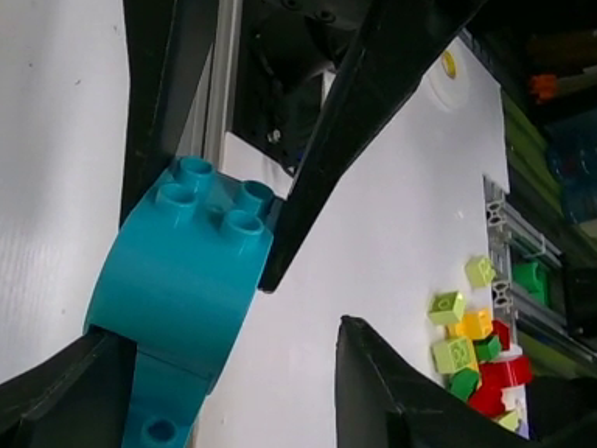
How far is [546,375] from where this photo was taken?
0.96 m

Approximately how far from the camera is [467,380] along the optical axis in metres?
0.68

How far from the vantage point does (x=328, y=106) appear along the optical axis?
135mm

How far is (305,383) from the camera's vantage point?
0.49 meters

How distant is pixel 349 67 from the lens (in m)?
0.13

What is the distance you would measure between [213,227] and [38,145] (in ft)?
0.85

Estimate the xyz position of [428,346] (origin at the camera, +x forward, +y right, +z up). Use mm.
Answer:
(673, 140, -134)

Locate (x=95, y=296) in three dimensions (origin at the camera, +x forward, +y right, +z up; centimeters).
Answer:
(12.8, -4.4, -1.6)

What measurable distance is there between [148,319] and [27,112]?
27.7cm

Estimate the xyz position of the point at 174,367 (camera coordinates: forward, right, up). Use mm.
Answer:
(135, -28, -33)

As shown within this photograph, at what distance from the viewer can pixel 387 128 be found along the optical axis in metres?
0.71

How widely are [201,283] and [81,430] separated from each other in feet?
0.14

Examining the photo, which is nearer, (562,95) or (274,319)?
(274,319)

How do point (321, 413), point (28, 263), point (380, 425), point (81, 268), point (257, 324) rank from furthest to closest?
point (321, 413) > point (257, 324) > point (81, 268) > point (28, 263) > point (380, 425)

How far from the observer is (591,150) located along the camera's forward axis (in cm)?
437.5

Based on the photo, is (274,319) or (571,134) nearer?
(274,319)

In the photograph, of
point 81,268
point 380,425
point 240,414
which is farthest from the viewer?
point 240,414

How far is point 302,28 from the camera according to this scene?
0.51 metres

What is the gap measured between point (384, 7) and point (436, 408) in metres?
0.07

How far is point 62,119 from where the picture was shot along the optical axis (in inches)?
14.80

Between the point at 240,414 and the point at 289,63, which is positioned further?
the point at 289,63

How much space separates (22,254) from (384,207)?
1.371ft

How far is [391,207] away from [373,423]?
22.94 inches
